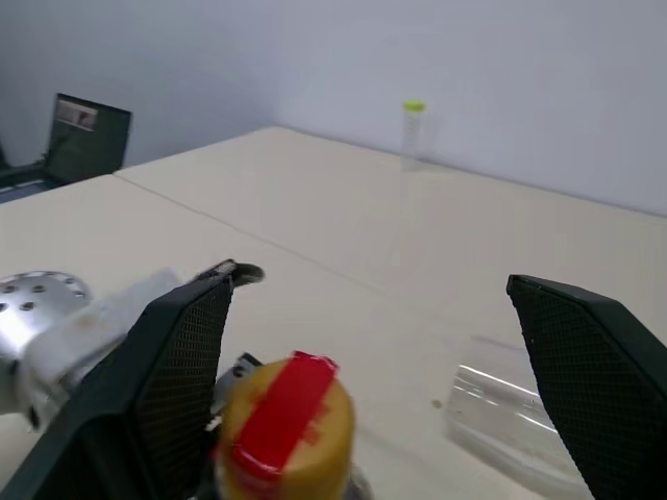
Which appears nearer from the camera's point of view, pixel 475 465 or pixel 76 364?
pixel 76 364

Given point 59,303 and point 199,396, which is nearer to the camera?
point 199,396

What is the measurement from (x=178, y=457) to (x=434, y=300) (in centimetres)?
35.2

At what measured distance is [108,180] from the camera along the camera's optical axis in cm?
65.1

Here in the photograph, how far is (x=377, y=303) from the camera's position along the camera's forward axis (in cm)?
38.9

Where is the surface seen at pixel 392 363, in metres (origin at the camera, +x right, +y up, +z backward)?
(0.054, -0.091, -0.322)

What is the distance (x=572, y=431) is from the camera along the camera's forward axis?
7.5 centimetres

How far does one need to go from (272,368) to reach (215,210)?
19.44 inches

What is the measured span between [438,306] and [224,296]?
0.321 m

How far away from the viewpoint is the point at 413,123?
2.297ft

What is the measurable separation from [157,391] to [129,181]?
2.181 ft

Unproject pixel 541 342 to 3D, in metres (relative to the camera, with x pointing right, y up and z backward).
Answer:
(0.046, -0.020, -0.086)

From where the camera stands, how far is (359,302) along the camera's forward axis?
390 millimetres

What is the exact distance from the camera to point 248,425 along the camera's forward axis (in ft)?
0.267

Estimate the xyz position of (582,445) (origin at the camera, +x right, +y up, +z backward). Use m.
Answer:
(0.046, -0.035, -0.072)

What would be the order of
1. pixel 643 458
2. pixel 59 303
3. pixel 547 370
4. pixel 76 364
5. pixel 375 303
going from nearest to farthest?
pixel 643 458 < pixel 547 370 < pixel 76 364 < pixel 59 303 < pixel 375 303

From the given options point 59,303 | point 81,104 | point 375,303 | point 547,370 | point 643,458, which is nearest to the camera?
point 643,458

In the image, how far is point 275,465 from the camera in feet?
0.246

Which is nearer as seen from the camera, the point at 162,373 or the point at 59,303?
the point at 162,373

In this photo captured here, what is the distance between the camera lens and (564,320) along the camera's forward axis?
7.8 cm

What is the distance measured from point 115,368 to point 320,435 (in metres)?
0.042

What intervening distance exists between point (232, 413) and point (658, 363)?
0.071 meters

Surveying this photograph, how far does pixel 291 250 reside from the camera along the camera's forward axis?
1.552 ft
